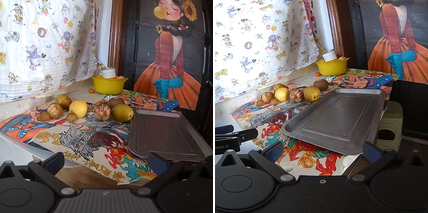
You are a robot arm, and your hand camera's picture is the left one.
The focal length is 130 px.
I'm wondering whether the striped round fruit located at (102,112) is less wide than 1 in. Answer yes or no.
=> no
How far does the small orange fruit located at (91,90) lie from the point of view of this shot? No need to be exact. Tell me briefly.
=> It's about 29 in away.
